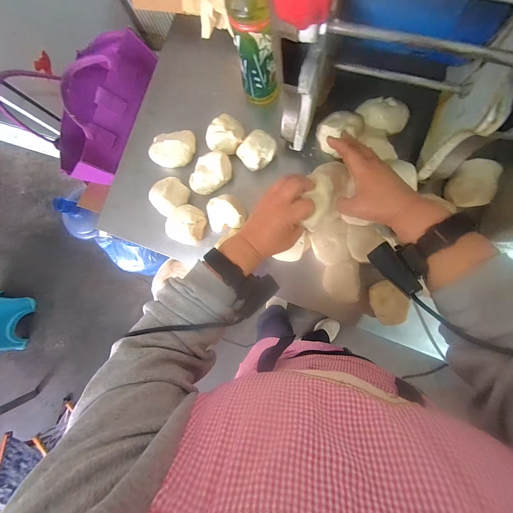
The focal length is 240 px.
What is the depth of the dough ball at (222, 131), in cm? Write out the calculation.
Edges: (227, 114), (227, 154)
Real size ≈ 8.0 cm
Apparent size = 154 − 114 = 40 px
Depth = focal length × real size ÷ apparent size = 240 × 8.0 ÷ 40 = 48.0 cm
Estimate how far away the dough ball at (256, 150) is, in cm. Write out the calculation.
Edges: (272, 136), (244, 165)
Real size ≈ 7.5 cm
Apparent size = √((272 − 244)² + (165 − 136)²) = 40 px
Depth = focal length × real size ÷ apparent size = 240 × 7.5 ÷ 40 = 45.0 cm
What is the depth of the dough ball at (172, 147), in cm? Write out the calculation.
Edges: (148, 149), (195, 149)
Real size ≈ 9.5 cm
Apparent size = 195 − 148 = 47 px
Depth = focal length × real size ÷ apparent size = 240 × 9.5 ÷ 47 = 48.5 cm
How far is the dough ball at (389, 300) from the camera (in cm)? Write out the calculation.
Edges: (386, 279), (386, 326)
Real size ≈ 7.6 cm
Apparent size = 326 − 279 = 47 px
Depth = focal length × real size ÷ apparent size = 240 × 7.6 ÷ 47 = 38.8 cm
